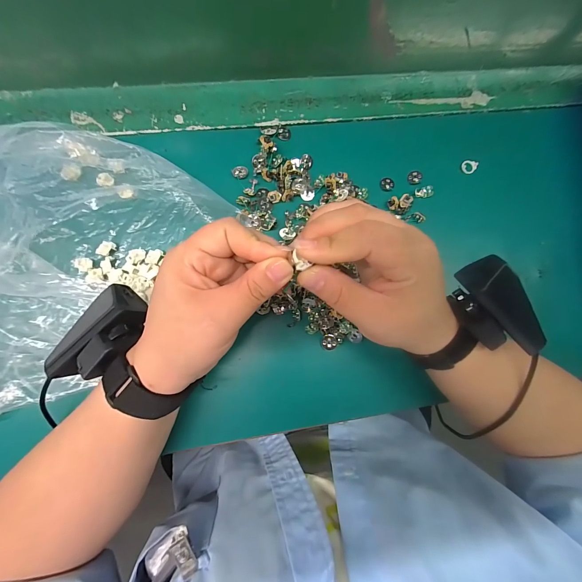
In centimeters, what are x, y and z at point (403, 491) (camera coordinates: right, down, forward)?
(8.5, 15.3, 22.2)

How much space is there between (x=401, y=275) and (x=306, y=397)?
0.961ft

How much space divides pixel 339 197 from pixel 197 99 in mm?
173

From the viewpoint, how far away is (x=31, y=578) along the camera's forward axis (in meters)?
0.20

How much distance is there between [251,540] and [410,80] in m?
0.45

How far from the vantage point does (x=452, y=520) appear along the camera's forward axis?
0.20 m

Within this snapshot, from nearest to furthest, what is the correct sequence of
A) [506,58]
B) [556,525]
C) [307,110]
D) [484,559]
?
[484,559]
[556,525]
[307,110]
[506,58]

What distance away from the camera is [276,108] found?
0.30 meters

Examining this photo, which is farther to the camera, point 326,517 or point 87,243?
point 87,243

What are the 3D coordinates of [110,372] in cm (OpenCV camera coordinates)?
(-11.6, 5.3, 18.8)

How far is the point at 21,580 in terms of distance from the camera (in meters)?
0.19

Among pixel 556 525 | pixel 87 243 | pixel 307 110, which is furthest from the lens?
pixel 307 110

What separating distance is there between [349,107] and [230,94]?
0.411 ft

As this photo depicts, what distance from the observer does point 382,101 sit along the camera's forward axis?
31.4cm

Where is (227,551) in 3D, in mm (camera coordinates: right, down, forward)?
(-43, 175, 197)

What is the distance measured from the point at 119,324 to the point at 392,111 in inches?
13.12

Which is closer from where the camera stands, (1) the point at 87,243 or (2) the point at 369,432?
(1) the point at 87,243

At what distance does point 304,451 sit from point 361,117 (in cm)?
36.9

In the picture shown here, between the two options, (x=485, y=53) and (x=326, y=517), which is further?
(x=485, y=53)

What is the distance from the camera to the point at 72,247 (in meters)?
0.27

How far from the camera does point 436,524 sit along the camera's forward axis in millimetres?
201

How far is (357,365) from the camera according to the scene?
39.3 centimetres

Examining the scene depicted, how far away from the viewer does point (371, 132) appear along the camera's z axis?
0.31 meters
